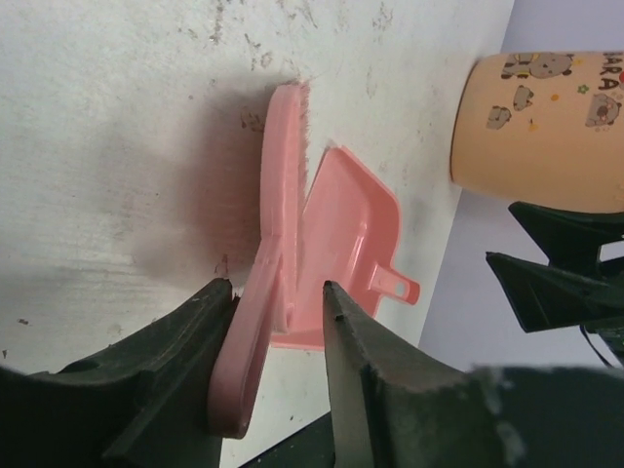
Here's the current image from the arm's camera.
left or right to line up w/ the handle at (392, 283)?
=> Going by the photo, right.
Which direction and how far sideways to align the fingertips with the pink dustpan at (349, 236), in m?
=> Around 0.05 m right.
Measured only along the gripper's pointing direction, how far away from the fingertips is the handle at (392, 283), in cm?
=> 14 cm.
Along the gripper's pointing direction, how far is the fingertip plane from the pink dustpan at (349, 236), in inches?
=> The pink dustpan at (349, 236) is 6 in ahead.
